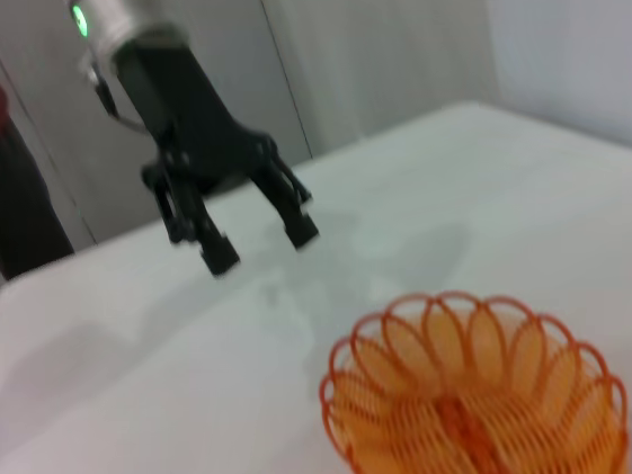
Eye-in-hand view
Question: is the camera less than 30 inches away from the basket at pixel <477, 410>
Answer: Yes.

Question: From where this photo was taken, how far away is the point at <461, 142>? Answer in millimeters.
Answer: Approximately 794 millimeters.

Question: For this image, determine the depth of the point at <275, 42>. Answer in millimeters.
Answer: Approximately 2117 millimeters.

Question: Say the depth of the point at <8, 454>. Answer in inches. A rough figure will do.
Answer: Approximately 20 inches.

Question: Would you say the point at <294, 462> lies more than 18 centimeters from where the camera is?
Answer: Yes.

